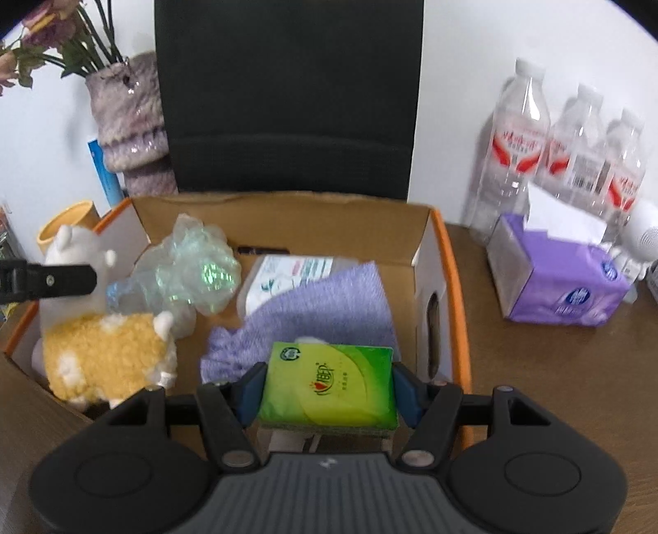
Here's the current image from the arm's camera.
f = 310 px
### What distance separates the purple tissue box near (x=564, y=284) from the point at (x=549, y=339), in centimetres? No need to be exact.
about 6 centimetres

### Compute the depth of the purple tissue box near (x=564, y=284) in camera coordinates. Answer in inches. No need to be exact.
about 8 inches

